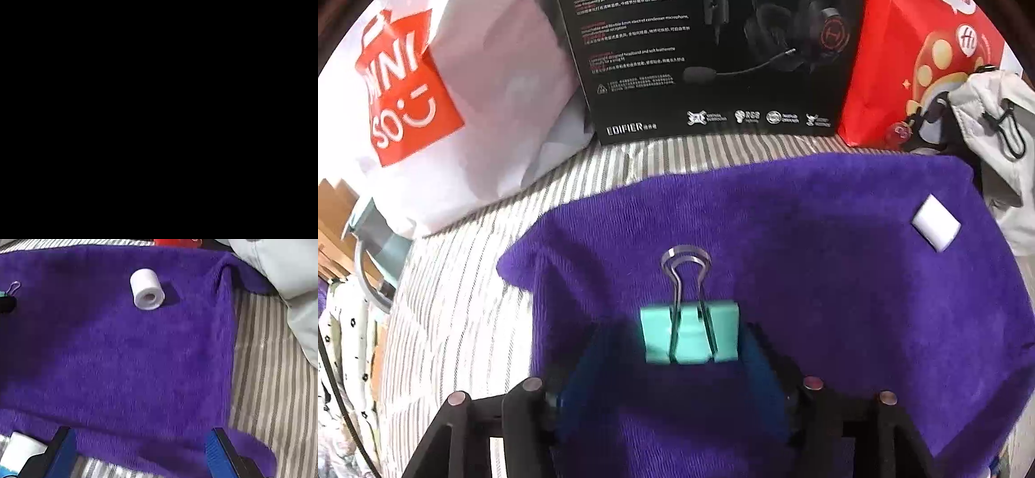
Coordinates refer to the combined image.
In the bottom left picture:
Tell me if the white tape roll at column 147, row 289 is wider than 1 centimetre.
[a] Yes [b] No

[a]

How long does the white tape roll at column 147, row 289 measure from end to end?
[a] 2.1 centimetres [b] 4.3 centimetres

[b]

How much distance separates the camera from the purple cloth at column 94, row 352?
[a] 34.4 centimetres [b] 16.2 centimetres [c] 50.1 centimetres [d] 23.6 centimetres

[d]

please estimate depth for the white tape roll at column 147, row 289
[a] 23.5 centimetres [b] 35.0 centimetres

[a]

